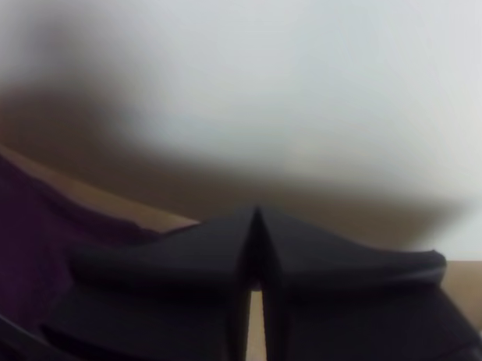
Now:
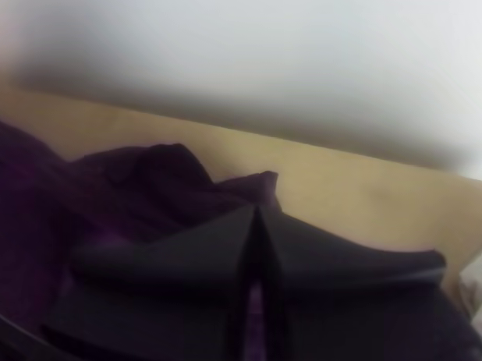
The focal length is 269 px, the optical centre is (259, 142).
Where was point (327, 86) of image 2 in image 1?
[303, 148]
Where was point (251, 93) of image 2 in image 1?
[217, 152]
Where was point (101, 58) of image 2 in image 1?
[61, 106]
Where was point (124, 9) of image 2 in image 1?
[73, 58]
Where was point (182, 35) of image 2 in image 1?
[135, 89]
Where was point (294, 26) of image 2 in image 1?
[260, 83]
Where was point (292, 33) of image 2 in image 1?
[257, 90]
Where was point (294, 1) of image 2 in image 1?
[258, 53]
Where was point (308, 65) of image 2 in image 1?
[280, 126]
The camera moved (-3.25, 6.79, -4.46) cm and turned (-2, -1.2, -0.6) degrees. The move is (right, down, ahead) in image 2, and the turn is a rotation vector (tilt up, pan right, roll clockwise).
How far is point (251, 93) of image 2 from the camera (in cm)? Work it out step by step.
Same point in image 1: (217, 152)
Lens distortion: small
With the camera's turn undone = (217, 152) rotated by (2, 1.2, 0.6) degrees = (223, 142)
Disparity in y = 142 - 93 = 49 px
Pixels from centre = 142 - 142 = 0 px
Depth = (focal length * move down - pixels from centre * move ahead) / disparity = (269 * 6.79 - 0 * (-4.46)) / 49 = (1826.51 - 0) / 49 = 1826.51 / 49 = 37.3 cm
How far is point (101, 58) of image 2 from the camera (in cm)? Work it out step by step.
Same point in image 1: (61, 106)
Lens distortion: too large to triangulate
Depth: about 37.0 cm
